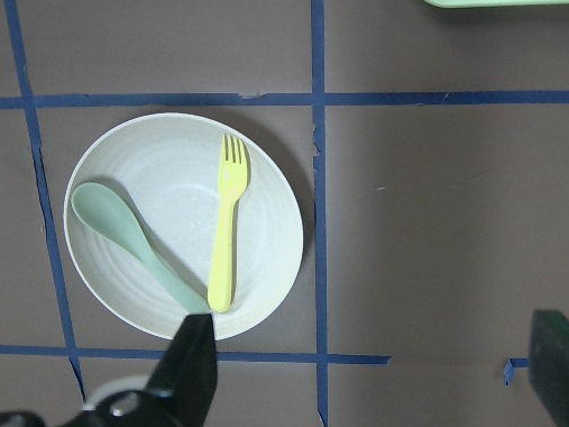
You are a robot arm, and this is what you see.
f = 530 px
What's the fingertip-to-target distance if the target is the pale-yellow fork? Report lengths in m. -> 0.295
